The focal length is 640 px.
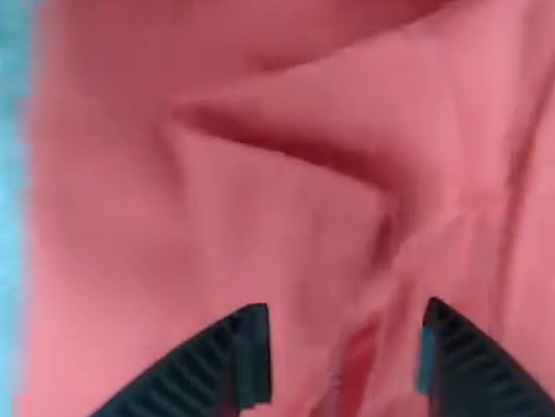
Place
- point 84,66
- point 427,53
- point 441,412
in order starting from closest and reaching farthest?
1. point 441,412
2. point 427,53
3. point 84,66

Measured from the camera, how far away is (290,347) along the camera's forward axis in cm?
14.7

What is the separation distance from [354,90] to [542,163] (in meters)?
0.052

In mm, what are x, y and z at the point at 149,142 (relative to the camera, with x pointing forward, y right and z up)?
(157, -31, 16)

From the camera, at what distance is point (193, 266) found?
15.5cm

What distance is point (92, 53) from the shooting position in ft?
0.522

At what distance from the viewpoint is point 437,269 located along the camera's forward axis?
14.8 cm

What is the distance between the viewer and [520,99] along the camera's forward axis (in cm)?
15.0

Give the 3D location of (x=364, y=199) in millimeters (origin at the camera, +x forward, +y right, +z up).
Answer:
(140, 19, 2)

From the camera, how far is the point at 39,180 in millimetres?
168

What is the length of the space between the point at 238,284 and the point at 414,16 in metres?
0.073

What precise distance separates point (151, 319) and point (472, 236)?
0.083m

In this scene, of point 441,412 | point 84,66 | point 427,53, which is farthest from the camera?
point 84,66

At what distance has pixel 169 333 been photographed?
163 mm

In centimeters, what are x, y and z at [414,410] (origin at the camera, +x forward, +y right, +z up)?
(15.1, 3.2, -4.8)

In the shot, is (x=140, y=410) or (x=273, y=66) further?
(x=273, y=66)

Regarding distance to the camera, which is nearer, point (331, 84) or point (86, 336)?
point (331, 84)

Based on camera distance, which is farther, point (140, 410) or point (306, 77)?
point (306, 77)

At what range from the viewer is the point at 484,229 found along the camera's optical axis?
6.23 inches

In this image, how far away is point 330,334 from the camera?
14.6 cm

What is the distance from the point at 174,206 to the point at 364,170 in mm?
46

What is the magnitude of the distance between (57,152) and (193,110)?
4.1 cm

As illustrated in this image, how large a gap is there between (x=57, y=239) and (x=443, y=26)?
0.357 ft
